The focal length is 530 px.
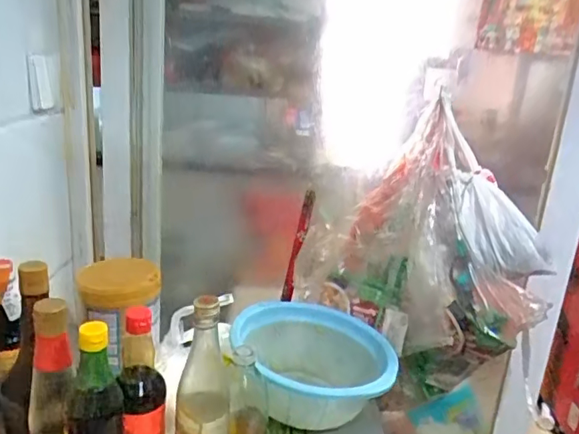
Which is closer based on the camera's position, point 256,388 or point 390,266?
point 256,388

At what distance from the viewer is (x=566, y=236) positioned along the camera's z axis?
102.2 cm

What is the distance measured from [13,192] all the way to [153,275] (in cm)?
31.1

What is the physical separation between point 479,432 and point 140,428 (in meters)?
0.894

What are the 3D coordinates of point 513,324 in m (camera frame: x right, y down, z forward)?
(0.353, 0.170, 0.841)

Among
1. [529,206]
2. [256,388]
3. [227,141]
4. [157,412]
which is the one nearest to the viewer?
[157,412]

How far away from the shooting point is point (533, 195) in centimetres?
233.9

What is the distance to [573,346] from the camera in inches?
78.94

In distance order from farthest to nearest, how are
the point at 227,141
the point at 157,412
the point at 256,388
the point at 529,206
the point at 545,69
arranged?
the point at 227,141 > the point at 529,206 > the point at 545,69 > the point at 256,388 > the point at 157,412

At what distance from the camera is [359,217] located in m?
0.960

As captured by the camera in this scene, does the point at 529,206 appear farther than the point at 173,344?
Yes

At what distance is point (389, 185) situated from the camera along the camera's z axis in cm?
94.9

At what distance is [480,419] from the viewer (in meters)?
1.221

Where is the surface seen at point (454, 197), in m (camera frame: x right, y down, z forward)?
(0.290, -0.034, 0.933)

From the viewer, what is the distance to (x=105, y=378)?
0.609m

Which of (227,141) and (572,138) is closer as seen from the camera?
(572,138)

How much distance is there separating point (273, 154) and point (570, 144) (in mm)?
2028

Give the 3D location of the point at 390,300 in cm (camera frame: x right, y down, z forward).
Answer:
(18.0, 14.9, 95.1)

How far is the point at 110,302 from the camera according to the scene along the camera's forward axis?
0.802 metres

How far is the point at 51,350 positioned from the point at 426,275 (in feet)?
1.921

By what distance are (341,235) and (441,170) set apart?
0.214 meters

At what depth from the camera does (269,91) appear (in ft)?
7.740

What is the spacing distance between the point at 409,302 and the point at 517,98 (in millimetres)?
1779
